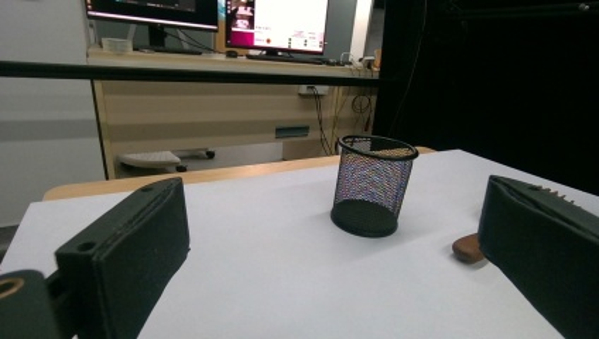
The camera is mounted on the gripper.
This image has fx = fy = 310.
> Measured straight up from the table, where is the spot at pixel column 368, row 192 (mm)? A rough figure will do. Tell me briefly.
It's 52 millimeters up.
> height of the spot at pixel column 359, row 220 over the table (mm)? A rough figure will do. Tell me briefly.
Its height is 17 millimeters.
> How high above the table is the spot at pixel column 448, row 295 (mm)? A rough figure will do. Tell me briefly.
Its height is 0 millimeters.
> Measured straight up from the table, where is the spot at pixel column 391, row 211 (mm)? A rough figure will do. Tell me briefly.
It's 30 millimeters up.
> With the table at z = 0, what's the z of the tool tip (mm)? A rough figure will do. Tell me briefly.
The tips are 141 millimeters up.
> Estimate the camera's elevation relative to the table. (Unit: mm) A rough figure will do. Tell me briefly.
It's 187 millimeters up.
